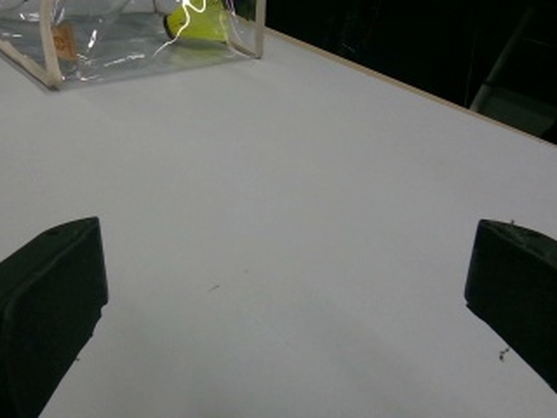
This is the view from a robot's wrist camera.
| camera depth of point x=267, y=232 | 8.4 in |
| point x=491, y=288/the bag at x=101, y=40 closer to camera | point x=491, y=288 |
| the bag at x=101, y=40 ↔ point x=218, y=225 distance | 12.6 in |
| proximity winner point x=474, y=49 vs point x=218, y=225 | point x=218, y=225 |
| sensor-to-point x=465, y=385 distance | 6.4 in |
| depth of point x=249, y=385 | 5.6 in |
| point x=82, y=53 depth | 14.3 in |
